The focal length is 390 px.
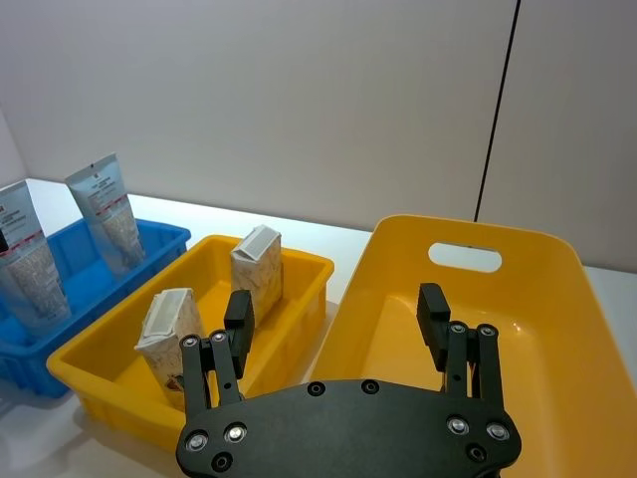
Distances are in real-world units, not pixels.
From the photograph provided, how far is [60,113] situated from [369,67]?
60.3cm

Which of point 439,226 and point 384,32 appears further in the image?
point 384,32

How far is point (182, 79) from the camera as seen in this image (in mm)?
628

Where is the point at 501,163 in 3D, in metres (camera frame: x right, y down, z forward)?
(0.254, -0.105, 0.546)

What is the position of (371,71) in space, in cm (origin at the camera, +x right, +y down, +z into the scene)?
(7.1, -22.9, 53.4)

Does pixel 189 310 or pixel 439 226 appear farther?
pixel 439 226

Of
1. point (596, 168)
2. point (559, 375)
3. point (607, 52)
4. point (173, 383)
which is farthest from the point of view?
point (596, 168)

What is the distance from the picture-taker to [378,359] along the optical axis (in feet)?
1.387

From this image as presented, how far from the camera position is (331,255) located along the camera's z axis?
0.600m

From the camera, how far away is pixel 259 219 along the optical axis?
2.294ft

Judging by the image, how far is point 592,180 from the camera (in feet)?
1.694

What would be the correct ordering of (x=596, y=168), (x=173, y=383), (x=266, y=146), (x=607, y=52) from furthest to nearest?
(x=266, y=146)
(x=596, y=168)
(x=607, y=52)
(x=173, y=383)

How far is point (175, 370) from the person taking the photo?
325 mm

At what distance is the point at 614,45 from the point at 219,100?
0.528 meters

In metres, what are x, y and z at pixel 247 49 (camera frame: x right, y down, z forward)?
(-0.107, -0.277, 0.570)

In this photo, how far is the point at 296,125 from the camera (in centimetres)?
61.1

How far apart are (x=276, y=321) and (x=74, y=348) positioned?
8.13 inches

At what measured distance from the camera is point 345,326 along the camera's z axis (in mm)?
355

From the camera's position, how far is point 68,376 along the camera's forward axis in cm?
31.6

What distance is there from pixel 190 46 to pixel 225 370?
591 mm

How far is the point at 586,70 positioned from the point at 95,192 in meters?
0.588

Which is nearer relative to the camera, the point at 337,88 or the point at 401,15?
the point at 401,15

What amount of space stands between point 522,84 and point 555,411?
376mm
